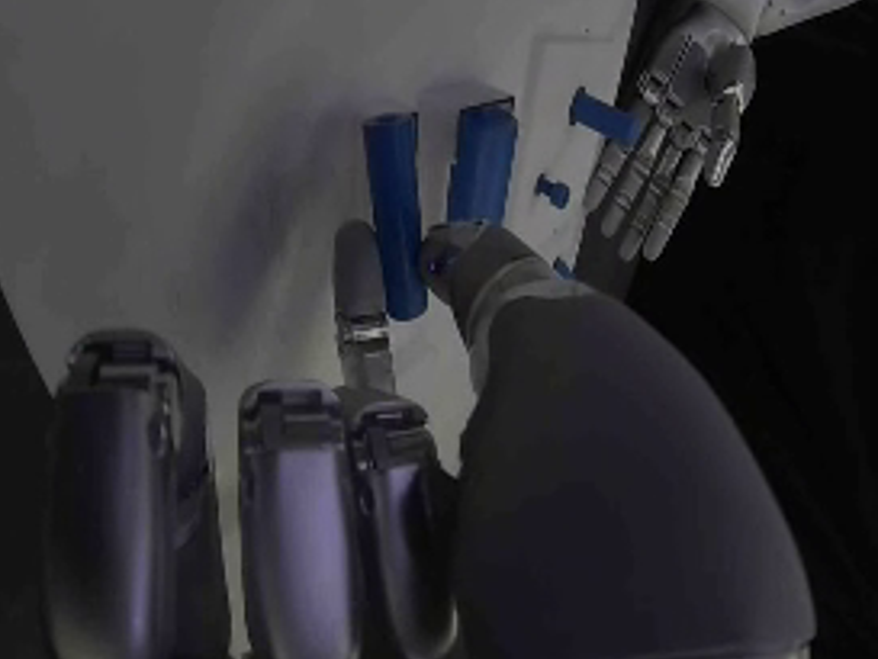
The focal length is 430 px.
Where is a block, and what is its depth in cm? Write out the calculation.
Pixel: (484, 159)
Endpoints: (455, 157), (513, 165)
Size in the image = √((513 - 455)² + (165 - 157)²) = 59 px
Physical size ≈ 2.3 cm
Depth = focal length · physical size / size in the image = 430 · 2.3 / 59 = 16.8 cm
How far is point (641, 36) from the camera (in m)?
0.322
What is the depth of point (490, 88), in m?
0.186
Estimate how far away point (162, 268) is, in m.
0.101
